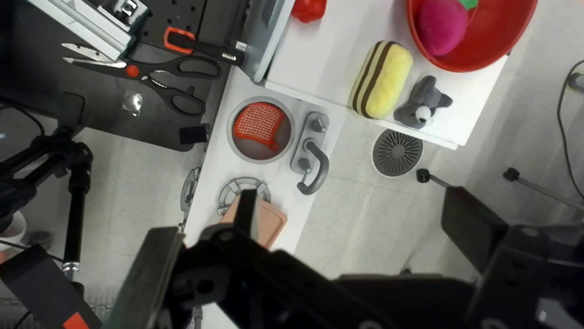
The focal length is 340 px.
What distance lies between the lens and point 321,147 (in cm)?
84.5

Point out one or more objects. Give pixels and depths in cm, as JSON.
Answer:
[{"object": "toy sink", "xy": [253, 151], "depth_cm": 83.8}]

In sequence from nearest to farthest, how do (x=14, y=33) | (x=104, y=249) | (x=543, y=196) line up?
(x=14, y=33) → (x=104, y=249) → (x=543, y=196)

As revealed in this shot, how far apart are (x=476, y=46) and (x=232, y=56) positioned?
30.3 cm

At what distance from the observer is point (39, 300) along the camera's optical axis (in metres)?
0.264

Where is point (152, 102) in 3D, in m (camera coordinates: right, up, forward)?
(-0.203, 0.090, 0.493)

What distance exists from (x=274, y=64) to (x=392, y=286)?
33.9 cm

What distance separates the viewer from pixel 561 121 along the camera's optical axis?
147.0cm

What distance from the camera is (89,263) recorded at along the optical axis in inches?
49.71

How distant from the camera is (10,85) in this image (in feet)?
1.476

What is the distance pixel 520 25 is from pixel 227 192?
64.7cm

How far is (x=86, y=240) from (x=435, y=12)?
1323mm

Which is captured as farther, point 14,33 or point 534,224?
point 534,224

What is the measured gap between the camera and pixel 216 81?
0.818 meters

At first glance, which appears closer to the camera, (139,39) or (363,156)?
(139,39)

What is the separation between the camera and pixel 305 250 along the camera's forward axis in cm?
147.6

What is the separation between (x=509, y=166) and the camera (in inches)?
58.72

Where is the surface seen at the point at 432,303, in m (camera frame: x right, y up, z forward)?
(0.036, -0.035, 0.086)
